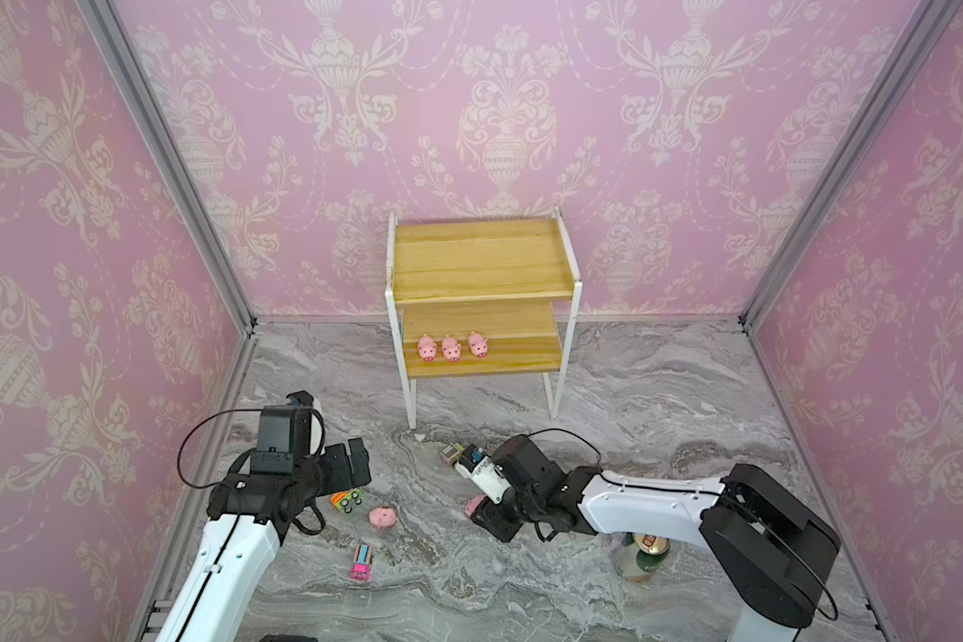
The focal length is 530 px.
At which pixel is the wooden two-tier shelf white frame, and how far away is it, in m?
(465, 297), 0.803 m
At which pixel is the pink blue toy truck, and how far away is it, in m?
(362, 556), 0.853 m
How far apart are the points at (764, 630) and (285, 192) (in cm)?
102.5
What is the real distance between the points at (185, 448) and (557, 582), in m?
0.593
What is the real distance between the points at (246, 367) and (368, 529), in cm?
50.6
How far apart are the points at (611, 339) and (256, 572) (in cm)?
91.3
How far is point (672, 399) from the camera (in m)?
1.094
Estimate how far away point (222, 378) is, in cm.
118.2
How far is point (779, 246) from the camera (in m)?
1.116
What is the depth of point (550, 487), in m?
0.721
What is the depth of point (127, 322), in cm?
85.5
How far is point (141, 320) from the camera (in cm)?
89.1
